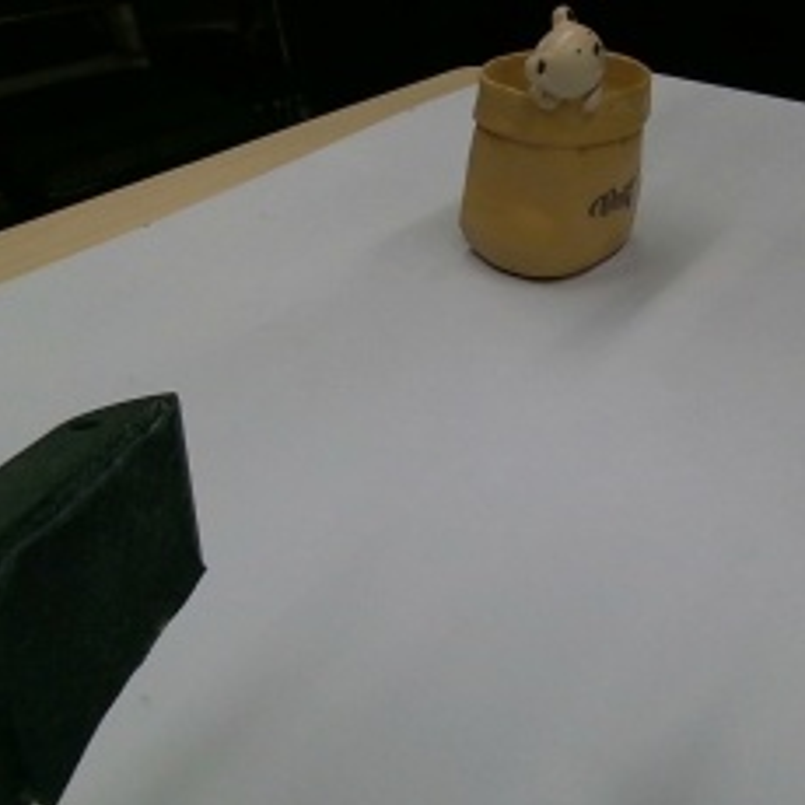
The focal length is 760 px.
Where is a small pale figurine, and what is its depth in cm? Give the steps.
Position in the image: (565, 57)
Edges: (530, 57), (603, 57)
Apparent size = 603 - 530 = 73 px
Real size ≈ 2.7 cm
Depth = focal length · real size / apparent size = 760 · 2.7 / 73 = 28.1 cm
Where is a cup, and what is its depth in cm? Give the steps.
Position in the image: (551, 166)
Edges: (474, 132), (640, 154)
Apparent size = √((640 - 474)² + (154 - 132)²) = 167 px
Real size ≈ 7.1 cm
Depth = focal length · real size / apparent size = 760 · 7.1 / 167 = 32.3 cm
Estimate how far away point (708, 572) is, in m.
0.215
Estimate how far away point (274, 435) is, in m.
0.258
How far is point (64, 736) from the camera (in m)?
0.067
